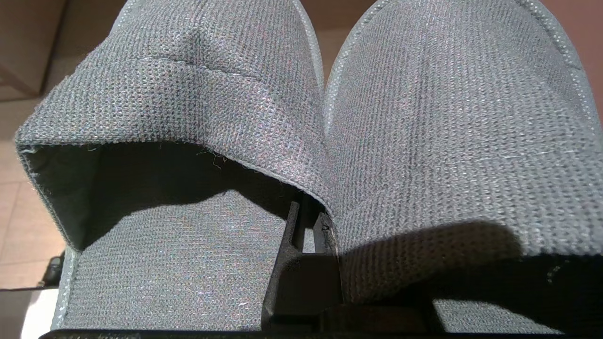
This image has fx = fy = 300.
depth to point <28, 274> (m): 0.658
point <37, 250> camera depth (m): 0.677
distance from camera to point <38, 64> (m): 0.835
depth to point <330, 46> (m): 0.854
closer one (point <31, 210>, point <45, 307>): point <45, 307>
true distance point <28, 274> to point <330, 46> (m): 0.909
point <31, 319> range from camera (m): 0.396
